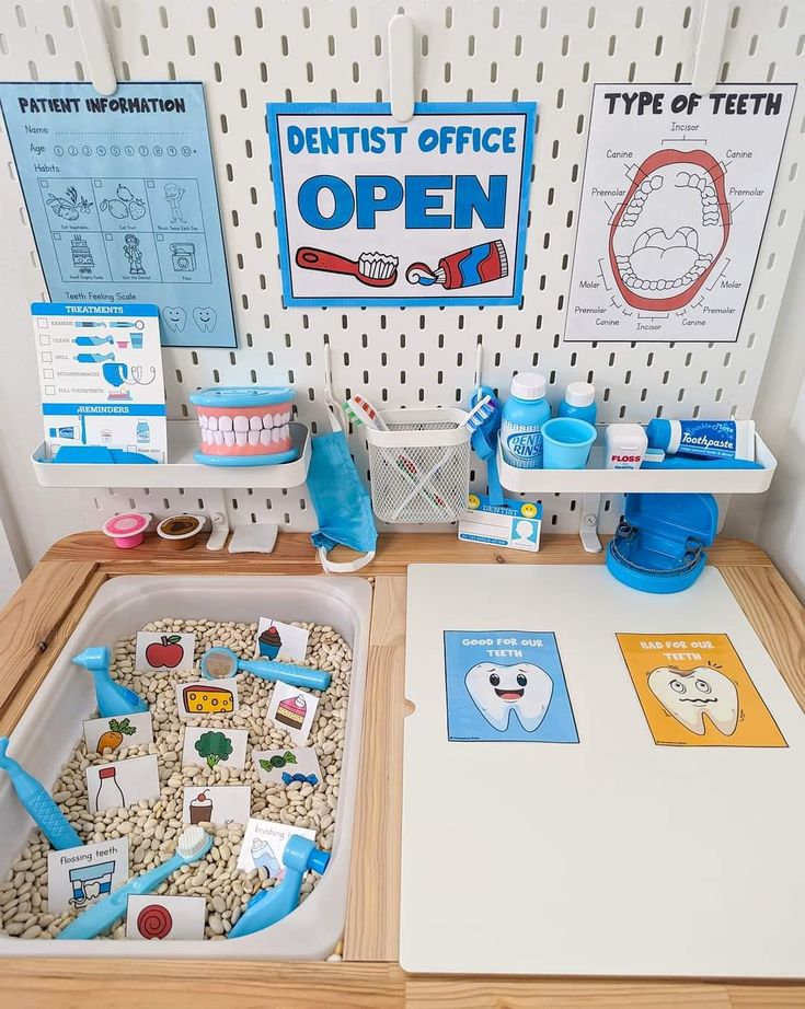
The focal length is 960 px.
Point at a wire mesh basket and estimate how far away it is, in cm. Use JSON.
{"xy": [420, 466], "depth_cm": 93.0}
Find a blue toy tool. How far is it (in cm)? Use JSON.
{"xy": [137, 885], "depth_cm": 74.4}
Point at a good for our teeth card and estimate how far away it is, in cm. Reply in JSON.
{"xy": [506, 687], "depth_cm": 82.0}
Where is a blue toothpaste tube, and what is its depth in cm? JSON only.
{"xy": [703, 438], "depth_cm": 90.2}
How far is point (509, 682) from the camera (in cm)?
82.4
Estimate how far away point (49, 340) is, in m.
0.900
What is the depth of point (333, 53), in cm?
78.8
